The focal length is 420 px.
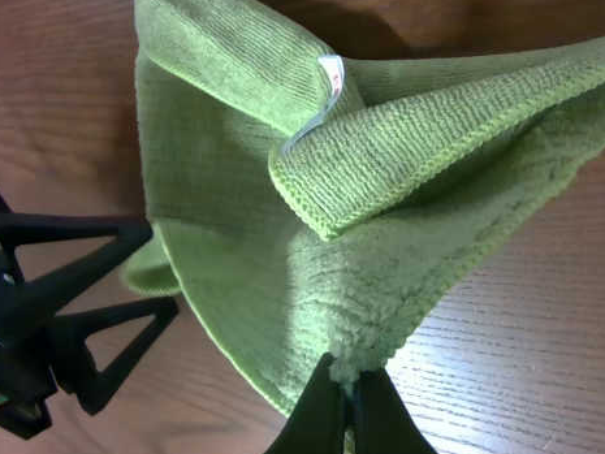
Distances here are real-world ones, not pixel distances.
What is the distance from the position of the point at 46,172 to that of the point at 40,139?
27 mm

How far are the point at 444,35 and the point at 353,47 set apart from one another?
0.155 feet

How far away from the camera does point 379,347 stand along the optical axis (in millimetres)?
87

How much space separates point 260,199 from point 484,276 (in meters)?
0.127

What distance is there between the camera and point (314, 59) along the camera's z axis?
0.624 feet

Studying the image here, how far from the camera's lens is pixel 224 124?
0.245m

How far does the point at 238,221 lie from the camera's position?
24.8cm

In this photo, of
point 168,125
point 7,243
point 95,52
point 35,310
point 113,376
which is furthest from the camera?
point 95,52

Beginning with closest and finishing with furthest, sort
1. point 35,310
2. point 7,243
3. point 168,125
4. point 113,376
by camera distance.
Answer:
point 35,310
point 7,243
point 168,125
point 113,376

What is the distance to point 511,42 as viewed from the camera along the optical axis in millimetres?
177

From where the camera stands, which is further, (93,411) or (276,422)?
(276,422)

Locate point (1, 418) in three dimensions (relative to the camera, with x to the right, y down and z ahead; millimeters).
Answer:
(-138, 89, 208)

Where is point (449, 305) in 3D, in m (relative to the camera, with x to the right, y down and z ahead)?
(0.076, 0.040, 0.210)

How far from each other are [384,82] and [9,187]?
370 millimetres

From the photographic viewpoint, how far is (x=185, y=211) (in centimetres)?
25.0

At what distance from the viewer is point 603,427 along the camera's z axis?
180 mm

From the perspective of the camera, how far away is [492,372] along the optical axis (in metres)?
0.203

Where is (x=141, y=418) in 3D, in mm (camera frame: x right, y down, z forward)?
(-131, 157, 359)

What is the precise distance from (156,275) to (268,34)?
152 millimetres

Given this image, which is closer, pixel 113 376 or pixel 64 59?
pixel 113 376

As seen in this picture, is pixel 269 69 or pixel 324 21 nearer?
pixel 269 69

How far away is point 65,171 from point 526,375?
1.186ft

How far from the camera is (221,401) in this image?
12.02 inches
